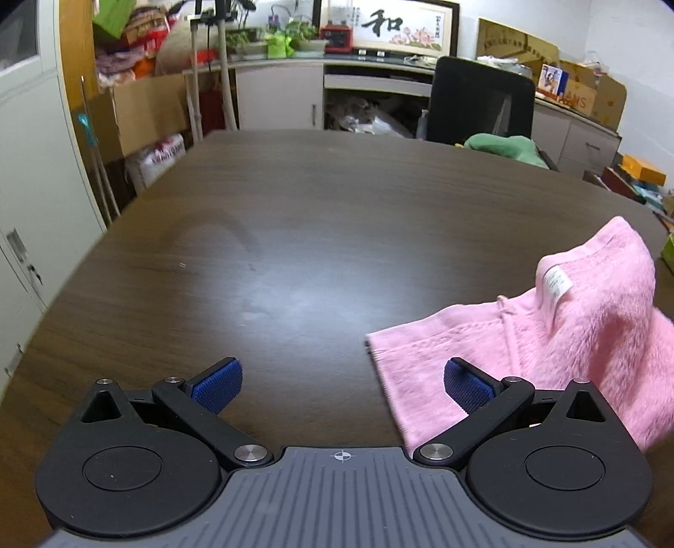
1. Is the gap between the camera and the point at (608, 220) smaller than 0.2 m?
no
2. I'd like the distance from the camera to the point at (177, 42). Measure in meters.
About 1.085 m.
3. For this image, is the camera closer to the point at (530, 385) or not, when compared with the dark wooden desk at pixel (294, 219)?
yes
